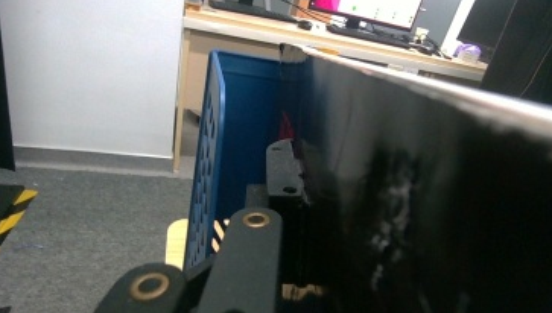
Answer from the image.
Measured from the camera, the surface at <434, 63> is 159.3 cm away.
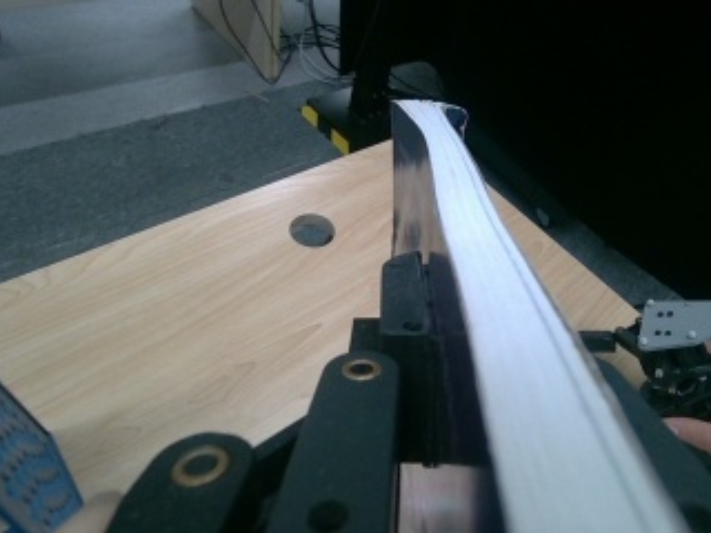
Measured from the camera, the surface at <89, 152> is 139.8 cm away.
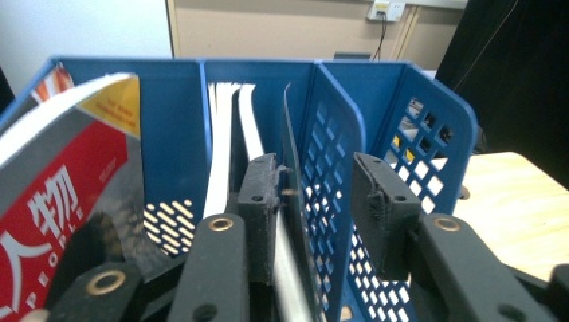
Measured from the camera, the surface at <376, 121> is 26.6 cm away.
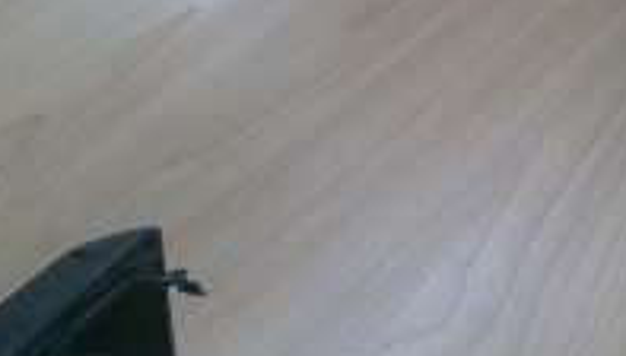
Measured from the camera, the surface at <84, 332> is 7.4 cm away.
